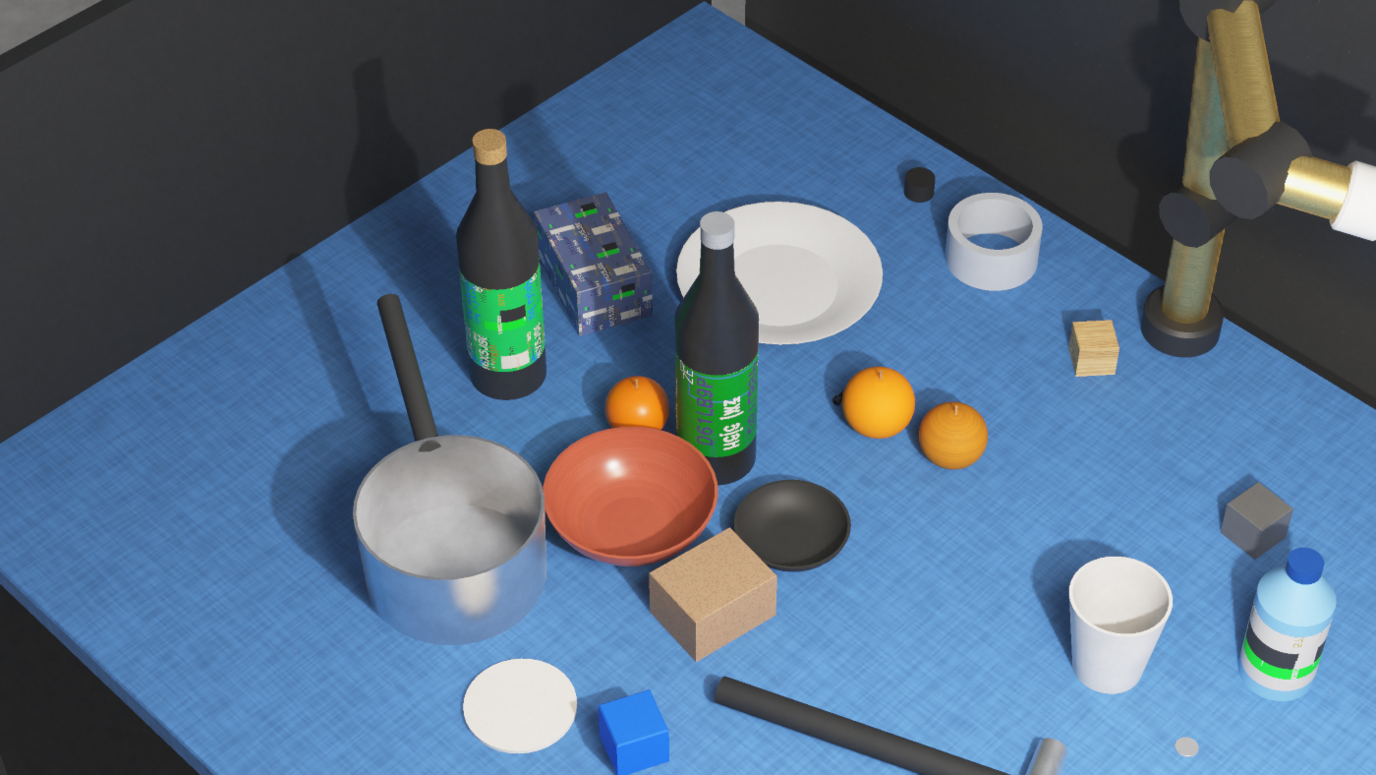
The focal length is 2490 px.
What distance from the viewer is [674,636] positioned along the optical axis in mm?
2223

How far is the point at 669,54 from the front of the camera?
9.169 feet

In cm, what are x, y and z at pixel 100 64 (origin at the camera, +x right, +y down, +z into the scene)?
(-52.6, -28.9, 223.1)

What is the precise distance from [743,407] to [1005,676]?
341mm

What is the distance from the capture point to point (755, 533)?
2.303 metres

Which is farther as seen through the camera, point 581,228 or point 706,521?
point 581,228

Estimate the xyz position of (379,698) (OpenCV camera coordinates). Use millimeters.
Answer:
(-270, 273, 2183)

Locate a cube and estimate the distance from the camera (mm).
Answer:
[634,733], 2099 mm

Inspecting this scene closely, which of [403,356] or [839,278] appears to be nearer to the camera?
[403,356]

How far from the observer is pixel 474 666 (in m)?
2.207

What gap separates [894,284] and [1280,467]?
0.432m

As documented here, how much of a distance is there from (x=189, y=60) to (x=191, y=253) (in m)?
0.223

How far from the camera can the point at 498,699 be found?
2.176m

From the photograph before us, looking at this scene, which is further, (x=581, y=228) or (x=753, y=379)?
(x=581, y=228)

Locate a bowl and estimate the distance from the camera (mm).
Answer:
(793, 524), 2313 mm

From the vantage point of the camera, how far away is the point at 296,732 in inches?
84.98

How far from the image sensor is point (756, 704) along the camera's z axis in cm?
214.9

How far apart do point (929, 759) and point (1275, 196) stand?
55.4cm

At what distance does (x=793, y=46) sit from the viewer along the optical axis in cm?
293.7
